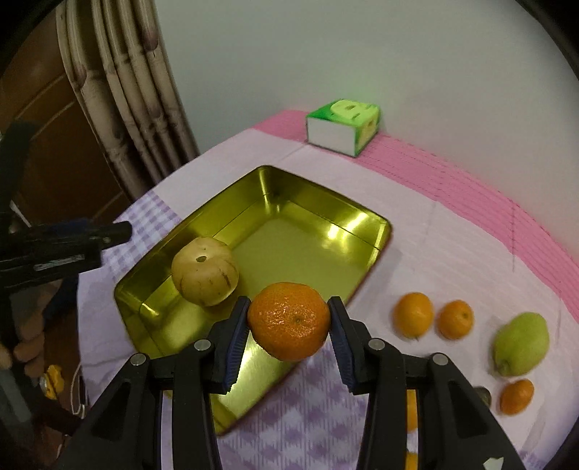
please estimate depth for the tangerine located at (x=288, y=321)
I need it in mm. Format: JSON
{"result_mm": 95}
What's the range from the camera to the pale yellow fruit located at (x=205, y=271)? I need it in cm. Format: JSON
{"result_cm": 17.5}
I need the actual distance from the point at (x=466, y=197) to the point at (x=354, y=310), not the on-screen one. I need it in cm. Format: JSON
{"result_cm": 27.1}
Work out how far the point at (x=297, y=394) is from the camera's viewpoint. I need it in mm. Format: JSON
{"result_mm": 154}
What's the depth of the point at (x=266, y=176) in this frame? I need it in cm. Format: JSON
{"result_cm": 27.0}
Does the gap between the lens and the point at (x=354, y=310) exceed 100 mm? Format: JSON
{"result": true}
